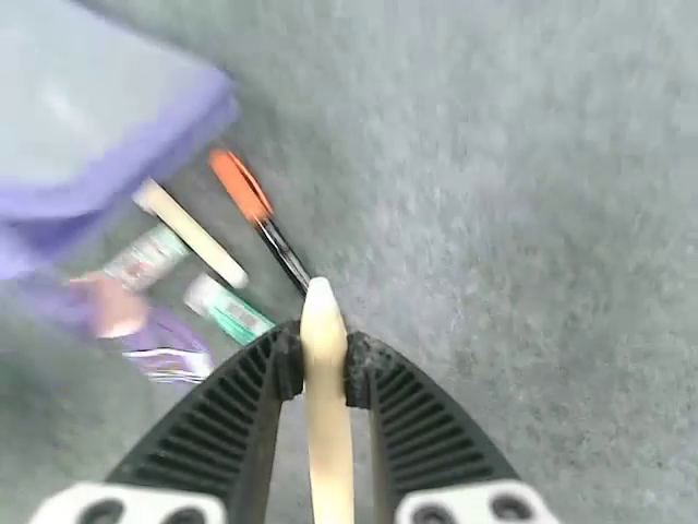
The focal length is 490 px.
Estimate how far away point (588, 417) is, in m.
0.297
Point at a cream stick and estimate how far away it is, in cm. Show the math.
Position in the image: (325, 427)
Opposite edges: (304, 402), (345, 400)
Size in the image = sqrt((345 - 304)^2 + (402 - 400)^2) = 41 px
Physical size ≈ 1.1 cm
Depth = focal length * physical size / size in the image = 490 * 1.1 / 41 = 13.1 cm
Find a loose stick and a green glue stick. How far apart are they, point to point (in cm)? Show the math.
Loose stick: at (191, 234), depth ≈ 28.2 cm
Green glue stick: at (231, 312), depth ≈ 28.5 cm
Difference across the image ≈ 5.0 cm
Depth difference = 28.5 - 28.2 = 0.3 cm
Straight-line distance = sqrt(difference across the image^2 + depth difference^2) = sqrt(5.0^2 + 0.3^2) = 5.0 cm
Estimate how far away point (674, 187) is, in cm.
31.5
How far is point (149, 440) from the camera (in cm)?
8.7
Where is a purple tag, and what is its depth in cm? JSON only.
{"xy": [165, 354], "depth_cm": 28.0}
